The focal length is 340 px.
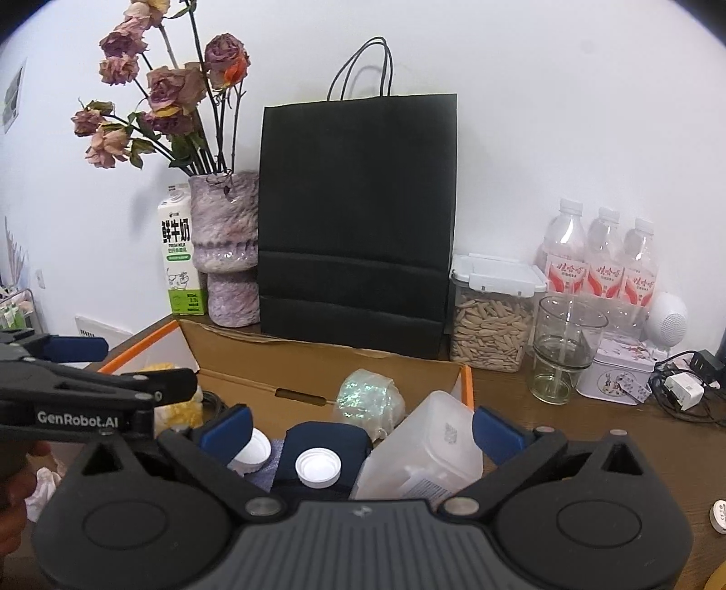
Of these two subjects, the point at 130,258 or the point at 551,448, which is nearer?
the point at 551,448

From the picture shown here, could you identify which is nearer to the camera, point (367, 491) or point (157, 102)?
point (367, 491)

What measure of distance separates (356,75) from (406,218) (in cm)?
26.2

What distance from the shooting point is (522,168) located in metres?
0.39

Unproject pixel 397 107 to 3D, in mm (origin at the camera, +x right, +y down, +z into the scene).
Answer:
(37, -243, 313)

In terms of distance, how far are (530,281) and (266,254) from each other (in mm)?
335

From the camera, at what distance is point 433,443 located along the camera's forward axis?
16.6 cm

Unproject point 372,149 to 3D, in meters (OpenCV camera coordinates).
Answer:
(0.009, -0.201, 0.343)

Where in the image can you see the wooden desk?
[590,436]

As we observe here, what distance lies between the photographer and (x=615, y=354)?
1.075 feet

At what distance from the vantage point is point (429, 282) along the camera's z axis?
379 millimetres

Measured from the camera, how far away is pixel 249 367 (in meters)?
0.36

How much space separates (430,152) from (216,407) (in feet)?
1.13

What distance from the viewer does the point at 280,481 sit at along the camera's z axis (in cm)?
21.3

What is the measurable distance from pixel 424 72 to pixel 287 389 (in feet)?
1.50

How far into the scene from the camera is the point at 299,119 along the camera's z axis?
1.166ft

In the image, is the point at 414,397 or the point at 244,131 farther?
the point at 244,131

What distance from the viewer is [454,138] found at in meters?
0.30
